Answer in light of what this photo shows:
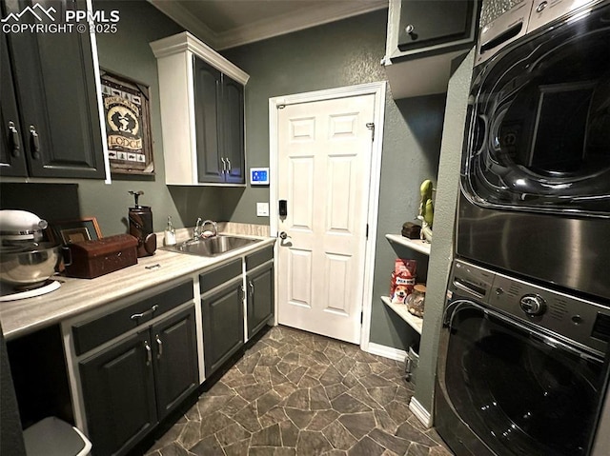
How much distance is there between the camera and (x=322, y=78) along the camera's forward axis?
2020mm

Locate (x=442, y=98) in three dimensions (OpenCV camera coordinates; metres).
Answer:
(0.95, -0.89, 1.71)

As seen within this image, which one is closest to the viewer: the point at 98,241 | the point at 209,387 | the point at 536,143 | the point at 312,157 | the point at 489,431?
the point at 536,143

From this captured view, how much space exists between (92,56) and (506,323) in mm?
2130

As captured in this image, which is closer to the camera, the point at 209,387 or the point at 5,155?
the point at 5,155

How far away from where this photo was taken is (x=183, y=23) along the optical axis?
1.99 meters

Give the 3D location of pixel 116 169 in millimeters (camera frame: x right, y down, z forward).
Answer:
(-1244, -384, 1637)

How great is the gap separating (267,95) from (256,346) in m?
2.24

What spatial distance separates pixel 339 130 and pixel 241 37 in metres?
1.27

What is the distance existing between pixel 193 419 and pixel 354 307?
1362mm

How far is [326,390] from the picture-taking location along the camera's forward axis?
1.70 m

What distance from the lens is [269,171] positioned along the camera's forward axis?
230cm

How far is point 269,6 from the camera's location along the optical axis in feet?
6.17

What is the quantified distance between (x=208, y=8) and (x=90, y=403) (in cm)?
258

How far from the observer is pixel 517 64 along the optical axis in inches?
35.4

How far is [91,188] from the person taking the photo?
5.01 ft

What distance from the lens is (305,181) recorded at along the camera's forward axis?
2.17m

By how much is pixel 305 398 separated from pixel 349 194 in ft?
4.92

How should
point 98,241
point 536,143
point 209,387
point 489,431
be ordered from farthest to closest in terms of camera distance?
point 209,387 > point 98,241 > point 489,431 > point 536,143

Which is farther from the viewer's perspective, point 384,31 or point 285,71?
point 285,71

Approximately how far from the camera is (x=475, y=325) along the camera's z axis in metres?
1.08

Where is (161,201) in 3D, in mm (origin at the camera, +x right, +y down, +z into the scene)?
(-1134, -211, 1959)

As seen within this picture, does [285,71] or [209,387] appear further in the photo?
[285,71]
